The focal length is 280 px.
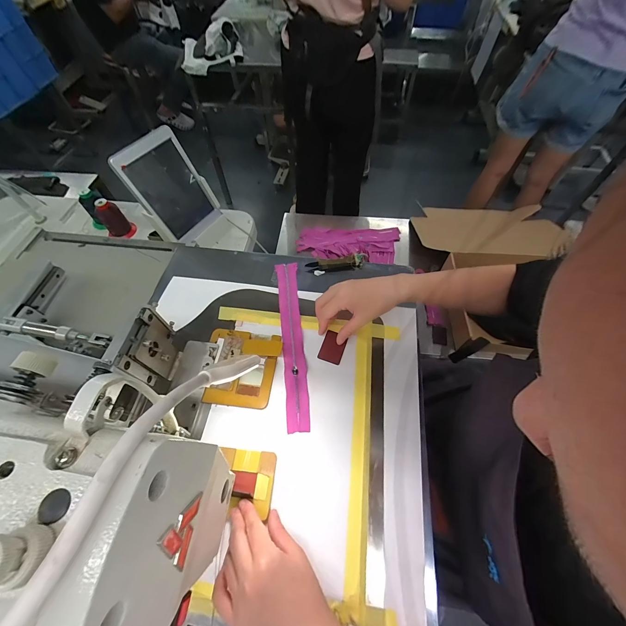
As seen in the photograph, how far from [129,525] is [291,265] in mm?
438

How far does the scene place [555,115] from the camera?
1067 mm

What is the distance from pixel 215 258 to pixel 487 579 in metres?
0.582

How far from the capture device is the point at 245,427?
0.384 meters

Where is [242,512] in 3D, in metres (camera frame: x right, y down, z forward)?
(-0.077, 0.220, 0.313)

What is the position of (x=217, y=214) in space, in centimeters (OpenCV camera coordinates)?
(-24.4, -25.0, 72.2)

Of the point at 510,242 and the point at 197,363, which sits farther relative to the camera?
the point at 510,242

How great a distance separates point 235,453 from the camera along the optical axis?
1.197ft

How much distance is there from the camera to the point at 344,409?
1.274 ft

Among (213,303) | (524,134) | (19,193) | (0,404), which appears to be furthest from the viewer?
(524,134)

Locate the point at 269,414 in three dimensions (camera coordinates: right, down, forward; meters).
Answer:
(-0.060, 0.141, 0.392)

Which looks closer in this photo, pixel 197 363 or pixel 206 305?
pixel 197 363

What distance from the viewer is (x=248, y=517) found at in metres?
0.304

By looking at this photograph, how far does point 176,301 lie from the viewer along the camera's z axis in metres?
0.489

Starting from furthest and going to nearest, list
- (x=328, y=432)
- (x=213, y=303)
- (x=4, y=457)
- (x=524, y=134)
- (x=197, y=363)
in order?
(x=524, y=134), (x=213, y=303), (x=197, y=363), (x=328, y=432), (x=4, y=457)

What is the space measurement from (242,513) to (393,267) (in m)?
0.437

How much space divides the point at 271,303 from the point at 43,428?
35.3 cm

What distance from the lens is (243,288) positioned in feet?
1.650

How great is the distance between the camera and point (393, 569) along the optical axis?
1.039 ft

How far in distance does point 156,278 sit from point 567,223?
2.189m

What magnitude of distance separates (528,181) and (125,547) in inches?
71.35

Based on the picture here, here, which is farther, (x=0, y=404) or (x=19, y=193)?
(x=19, y=193)

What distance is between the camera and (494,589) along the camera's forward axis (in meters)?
0.277
